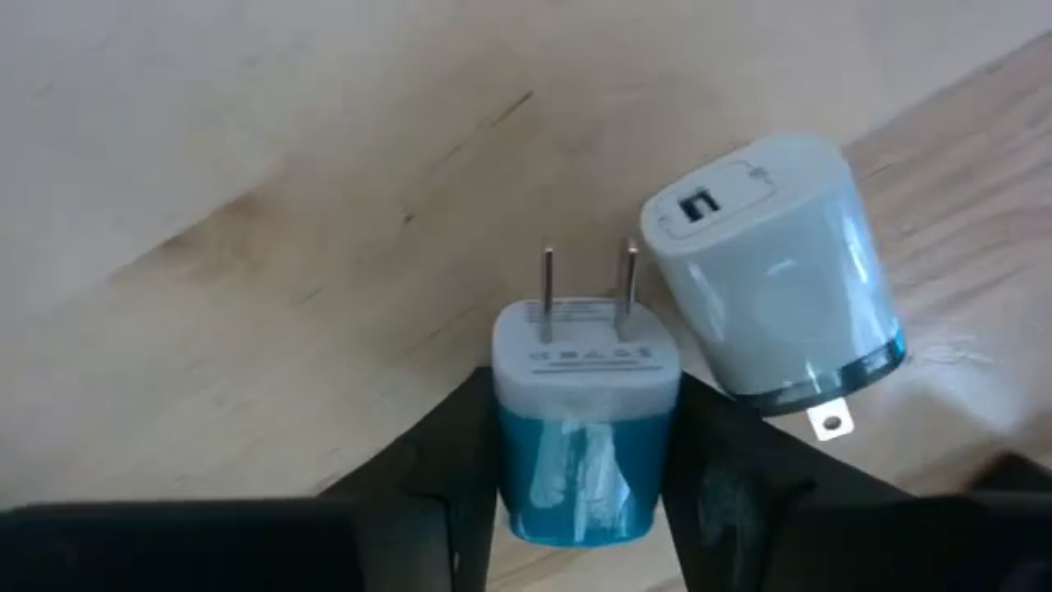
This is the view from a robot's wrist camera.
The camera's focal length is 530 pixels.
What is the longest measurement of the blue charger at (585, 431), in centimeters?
4.2
